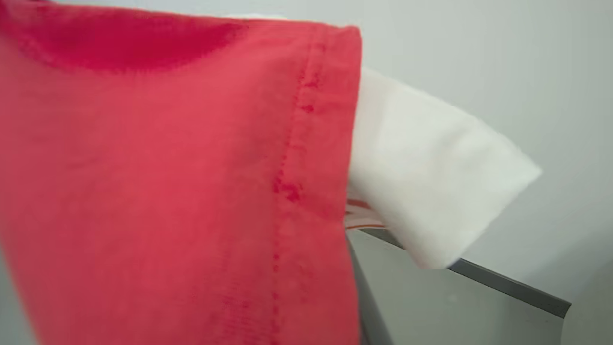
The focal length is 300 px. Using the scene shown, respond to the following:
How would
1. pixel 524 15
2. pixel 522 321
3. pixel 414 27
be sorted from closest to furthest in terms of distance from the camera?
pixel 524 15, pixel 414 27, pixel 522 321

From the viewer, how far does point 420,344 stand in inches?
22.50

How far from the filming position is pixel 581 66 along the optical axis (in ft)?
1.17

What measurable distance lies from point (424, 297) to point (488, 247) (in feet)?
0.59

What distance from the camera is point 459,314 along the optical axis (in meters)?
0.62

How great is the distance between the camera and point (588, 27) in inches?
13.20

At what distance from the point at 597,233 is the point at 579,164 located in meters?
0.11

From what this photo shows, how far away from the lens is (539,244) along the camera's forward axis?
1.622ft

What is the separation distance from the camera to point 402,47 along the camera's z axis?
48.8cm

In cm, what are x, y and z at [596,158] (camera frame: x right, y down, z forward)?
(37.0, -1.8, 38.9)

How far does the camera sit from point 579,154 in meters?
0.40

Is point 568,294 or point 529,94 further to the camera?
point 568,294

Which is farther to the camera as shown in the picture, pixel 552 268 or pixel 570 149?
pixel 552 268

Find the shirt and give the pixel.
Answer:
(160,201)

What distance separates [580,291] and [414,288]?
0.28m

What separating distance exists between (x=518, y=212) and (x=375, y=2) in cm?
40.6

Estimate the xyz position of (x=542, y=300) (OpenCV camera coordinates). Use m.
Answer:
(0.424, 0.229, 0.542)

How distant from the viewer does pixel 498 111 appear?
0.44 meters
